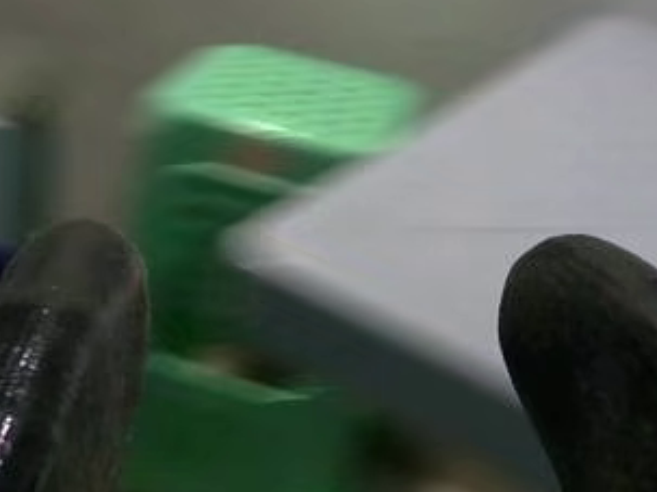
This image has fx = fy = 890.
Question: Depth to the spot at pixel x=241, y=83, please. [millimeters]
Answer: 973 millimetres.

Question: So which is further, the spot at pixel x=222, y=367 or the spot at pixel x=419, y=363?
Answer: The spot at pixel x=222, y=367.

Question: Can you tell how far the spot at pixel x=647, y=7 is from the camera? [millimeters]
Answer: 1002 millimetres.

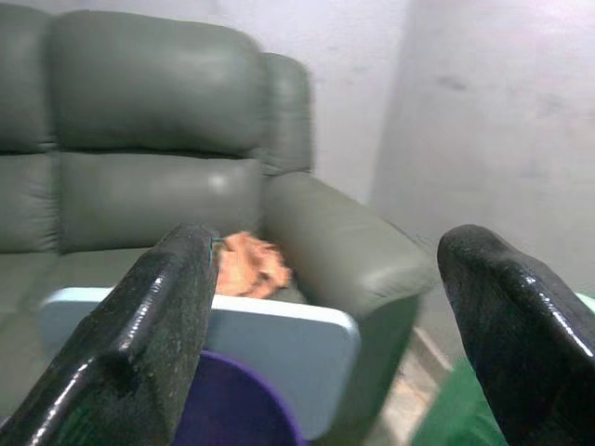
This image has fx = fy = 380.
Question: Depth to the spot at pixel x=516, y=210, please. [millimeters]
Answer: 918 millimetres.

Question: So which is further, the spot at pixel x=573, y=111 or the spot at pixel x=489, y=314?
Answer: The spot at pixel x=573, y=111.

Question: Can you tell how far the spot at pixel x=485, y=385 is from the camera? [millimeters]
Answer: 78 millimetres.

